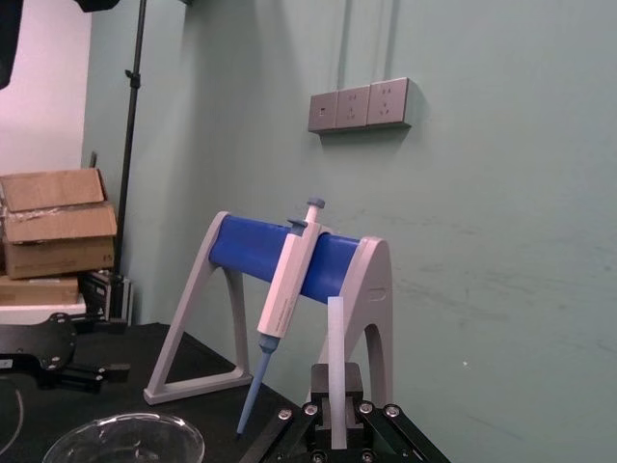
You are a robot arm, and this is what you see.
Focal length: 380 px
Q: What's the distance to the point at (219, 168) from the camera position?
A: roughly 124.2 cm
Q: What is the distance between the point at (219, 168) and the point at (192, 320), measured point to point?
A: roughly 53.6 cm
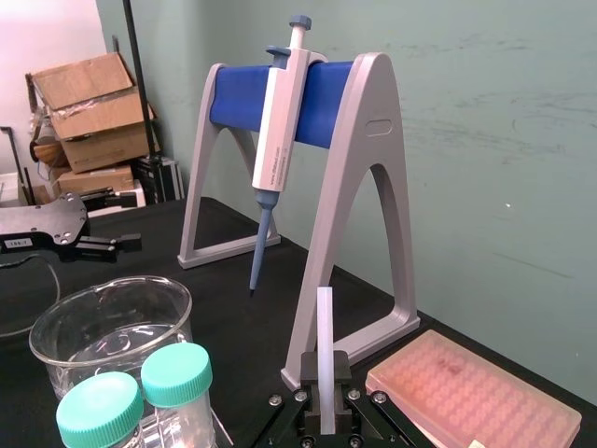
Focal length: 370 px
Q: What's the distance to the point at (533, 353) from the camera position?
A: roughly 62.1 cm
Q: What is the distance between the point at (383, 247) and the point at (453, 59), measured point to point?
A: roughly 40.0 cm
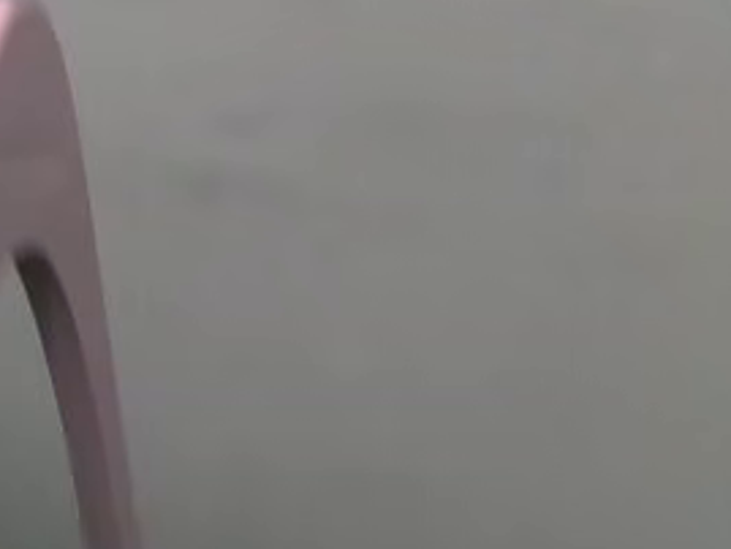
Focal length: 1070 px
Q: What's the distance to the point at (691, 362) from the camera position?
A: roughly 65.2 cm
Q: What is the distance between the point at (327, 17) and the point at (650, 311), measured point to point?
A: roughly 28.1 cm
